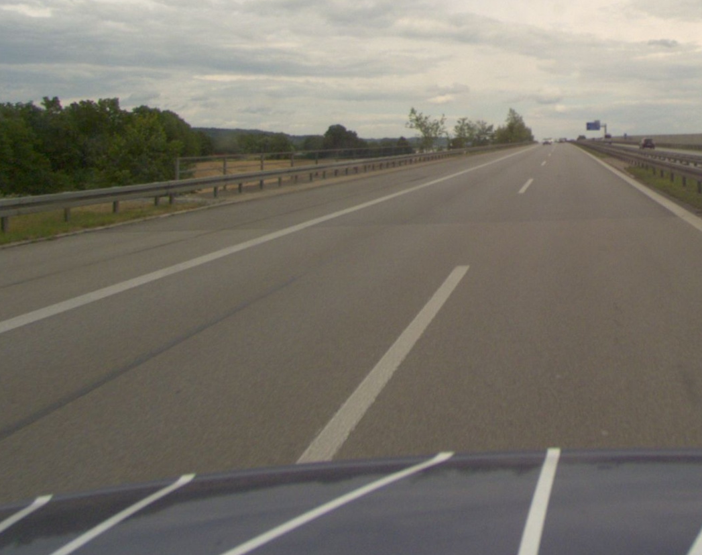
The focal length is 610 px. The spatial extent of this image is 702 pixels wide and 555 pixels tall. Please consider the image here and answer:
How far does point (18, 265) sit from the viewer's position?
37.0 ft

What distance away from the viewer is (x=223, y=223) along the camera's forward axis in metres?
14.7

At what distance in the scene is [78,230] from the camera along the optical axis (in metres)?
14.2

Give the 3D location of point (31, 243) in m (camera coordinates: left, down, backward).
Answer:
(5.08, -0.75, -12.89)

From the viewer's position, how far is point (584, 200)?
14662mm

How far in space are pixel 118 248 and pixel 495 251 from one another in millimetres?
6659

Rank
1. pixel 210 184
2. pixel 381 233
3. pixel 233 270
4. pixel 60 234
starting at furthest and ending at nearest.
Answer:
pixel 210 184
pixel 60 234
pixel 381 233
pixel 233 270

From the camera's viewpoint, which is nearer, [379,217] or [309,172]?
[379,217]

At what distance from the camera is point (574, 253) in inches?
327

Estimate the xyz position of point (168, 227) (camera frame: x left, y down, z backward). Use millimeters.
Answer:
(3499, -1147, -14723)

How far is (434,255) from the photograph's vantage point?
8.98 meters

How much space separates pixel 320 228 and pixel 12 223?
16.2ft

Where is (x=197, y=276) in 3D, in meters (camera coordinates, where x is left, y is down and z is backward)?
(1.81, -0.09, -9.21)

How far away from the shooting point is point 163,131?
28.4 m

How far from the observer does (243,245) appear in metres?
11.5

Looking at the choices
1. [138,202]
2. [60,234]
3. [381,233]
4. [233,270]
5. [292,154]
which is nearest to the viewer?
[233,270]

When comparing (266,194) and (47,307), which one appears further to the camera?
(266,194)

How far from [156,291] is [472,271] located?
3.68m

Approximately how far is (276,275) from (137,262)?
9.28 feet

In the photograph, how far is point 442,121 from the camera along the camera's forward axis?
65802 millimetres

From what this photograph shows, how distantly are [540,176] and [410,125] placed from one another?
43927mm

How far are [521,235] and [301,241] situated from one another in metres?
3.80

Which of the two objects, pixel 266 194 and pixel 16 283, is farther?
pixel 266 194
